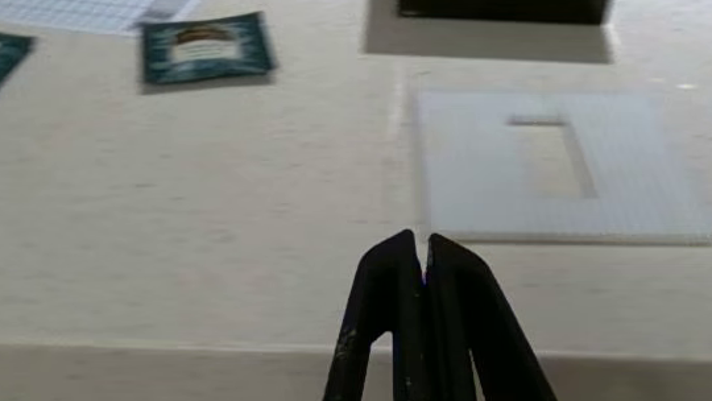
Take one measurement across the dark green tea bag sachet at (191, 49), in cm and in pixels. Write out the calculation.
Real size ≈ 7.2 cm
Opposite edges: (142, 55), (267, 42)
Size in pixels = √((267 − 142)² + (55 − 42)²) = 126 px
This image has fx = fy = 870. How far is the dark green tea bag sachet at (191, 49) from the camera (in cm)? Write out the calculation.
Distance = focal length × real size / size in pixels = 870 × 7.2 / 126 = 49.7 cm
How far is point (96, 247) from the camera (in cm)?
36.9
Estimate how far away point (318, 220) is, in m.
0.386
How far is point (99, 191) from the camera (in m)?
0.399
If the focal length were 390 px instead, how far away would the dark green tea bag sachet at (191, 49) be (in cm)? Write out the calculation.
Distance = focal length × real size / size in pixels = 390 × 7.2 / 126 = 22.3 cm
